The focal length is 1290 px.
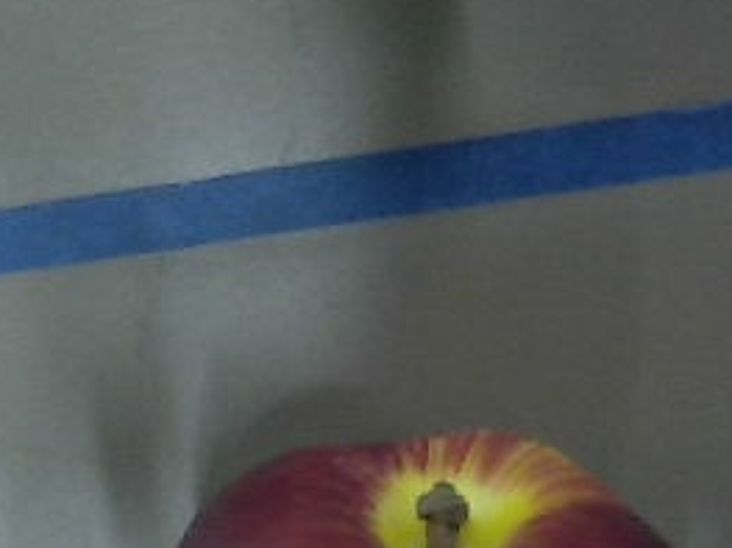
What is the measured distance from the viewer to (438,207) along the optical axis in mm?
193

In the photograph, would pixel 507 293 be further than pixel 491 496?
Yes

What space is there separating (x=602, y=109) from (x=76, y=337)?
0.281 ft

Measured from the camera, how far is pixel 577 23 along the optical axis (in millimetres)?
190

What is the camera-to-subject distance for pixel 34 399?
19.7 cm

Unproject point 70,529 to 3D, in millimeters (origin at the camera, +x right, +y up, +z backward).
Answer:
(-46, -40, -199)

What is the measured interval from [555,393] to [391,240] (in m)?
0.034

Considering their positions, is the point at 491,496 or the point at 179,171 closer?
the point at 491,496

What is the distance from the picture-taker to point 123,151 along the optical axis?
0.192 m

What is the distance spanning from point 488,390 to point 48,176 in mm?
74

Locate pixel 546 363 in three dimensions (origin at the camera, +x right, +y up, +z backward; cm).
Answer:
(2.7, -1.4, -19.6)

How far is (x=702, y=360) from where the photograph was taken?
0.642ft

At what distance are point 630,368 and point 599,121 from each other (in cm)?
3.7

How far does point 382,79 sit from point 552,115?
25 millimetres

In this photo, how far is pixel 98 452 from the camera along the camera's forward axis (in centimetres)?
19.8

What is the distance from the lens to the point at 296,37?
190mm

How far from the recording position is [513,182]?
193mm

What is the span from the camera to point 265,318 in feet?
0.641

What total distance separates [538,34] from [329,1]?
0.100 ft

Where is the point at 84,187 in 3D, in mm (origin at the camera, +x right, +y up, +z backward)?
(-42, 13, -193)

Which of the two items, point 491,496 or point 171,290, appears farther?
point 171,290
